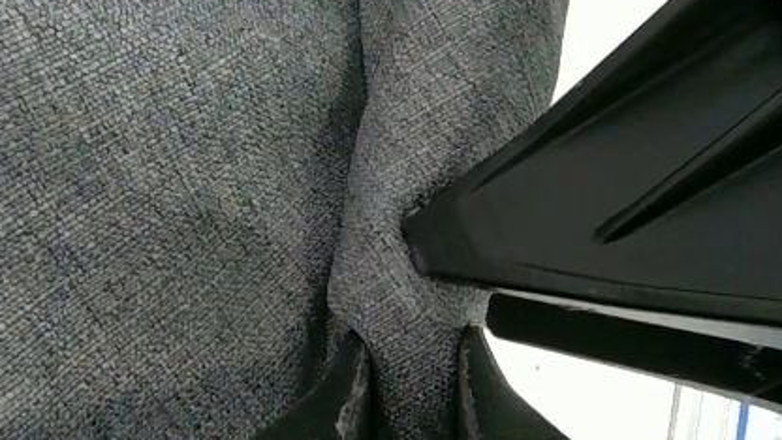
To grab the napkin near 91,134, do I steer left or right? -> left
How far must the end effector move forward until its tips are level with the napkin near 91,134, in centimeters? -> 0.5 cm
